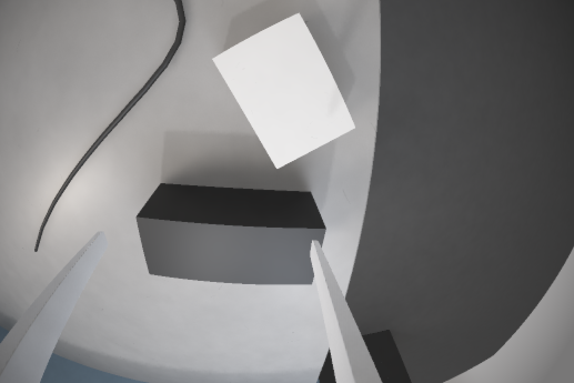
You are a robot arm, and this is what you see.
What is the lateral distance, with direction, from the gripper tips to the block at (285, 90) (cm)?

Looks like 3.8cm right.

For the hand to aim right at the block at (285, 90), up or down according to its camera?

It has to go up to point at the block at (285, 90).

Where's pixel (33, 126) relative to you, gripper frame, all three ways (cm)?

16.6cm left, 3.9cm up and 8.1cm forward, relative to the hand.

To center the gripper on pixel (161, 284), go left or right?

I'm going with left.

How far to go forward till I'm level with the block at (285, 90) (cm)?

That'd be 5.3cm.

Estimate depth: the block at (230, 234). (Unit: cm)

The camera is 13.6cm from the block at (230, 234).

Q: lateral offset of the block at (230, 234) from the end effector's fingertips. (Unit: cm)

It's 0.8cm right.

